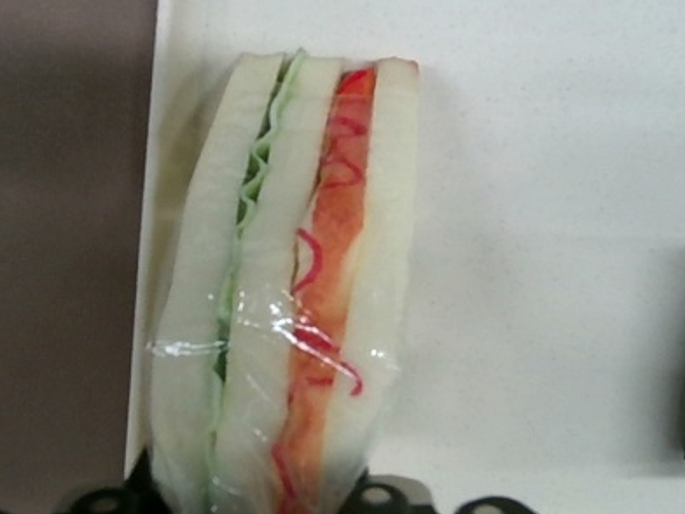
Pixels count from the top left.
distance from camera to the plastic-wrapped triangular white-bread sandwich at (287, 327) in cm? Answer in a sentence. I'd estimate 12.1cm.
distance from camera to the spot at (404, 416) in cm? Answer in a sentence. I'd estimate 21.2cm.
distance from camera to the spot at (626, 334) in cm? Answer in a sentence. I'd estimate 20.9cm.
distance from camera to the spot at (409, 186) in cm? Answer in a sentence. I'd estimate 13.8cm.
